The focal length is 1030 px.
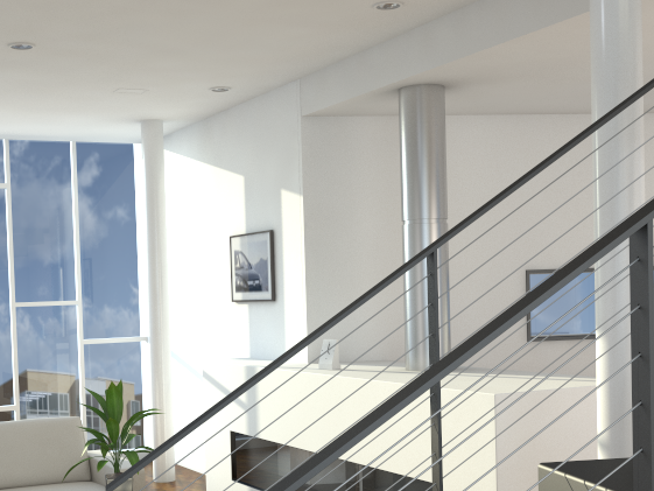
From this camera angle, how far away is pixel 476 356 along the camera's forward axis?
5.93 metres

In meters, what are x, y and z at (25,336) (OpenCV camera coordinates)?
(-2.20, 0.66, 7.35)

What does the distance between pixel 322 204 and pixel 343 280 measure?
0.43 metres

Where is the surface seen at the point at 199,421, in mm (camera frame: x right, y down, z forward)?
(-271, 376, 2176)

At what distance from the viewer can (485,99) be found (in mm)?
5525

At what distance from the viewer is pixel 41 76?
5353 millimetres

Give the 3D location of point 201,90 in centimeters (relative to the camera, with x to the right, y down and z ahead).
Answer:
(-72, -88, 594)

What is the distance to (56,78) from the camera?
5.43 meters

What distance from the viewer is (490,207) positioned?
235 cm

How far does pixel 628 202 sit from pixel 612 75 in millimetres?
383

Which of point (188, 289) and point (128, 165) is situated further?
point (128, 165)

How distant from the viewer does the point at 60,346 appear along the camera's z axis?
7.47m

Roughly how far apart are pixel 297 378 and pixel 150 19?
6.17ft

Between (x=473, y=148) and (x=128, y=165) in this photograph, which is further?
(x=128, y=165)

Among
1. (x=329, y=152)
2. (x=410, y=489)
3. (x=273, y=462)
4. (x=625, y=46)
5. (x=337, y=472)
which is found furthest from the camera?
(x=329, y=152)

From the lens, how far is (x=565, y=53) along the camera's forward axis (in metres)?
4.51

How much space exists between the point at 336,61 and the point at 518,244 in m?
1.53

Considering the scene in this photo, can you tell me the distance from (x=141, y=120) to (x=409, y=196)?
98.6 inches

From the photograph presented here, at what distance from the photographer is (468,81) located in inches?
197

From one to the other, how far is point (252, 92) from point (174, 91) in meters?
0.46

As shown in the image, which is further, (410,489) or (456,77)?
(456,77)

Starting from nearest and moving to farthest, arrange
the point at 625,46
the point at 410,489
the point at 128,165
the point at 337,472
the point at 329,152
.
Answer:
the point at 625,46 < the point at 410,489 < the point at 337,472 < the point at 329,152 < the point at 128,165

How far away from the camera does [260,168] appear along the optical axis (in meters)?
6.19
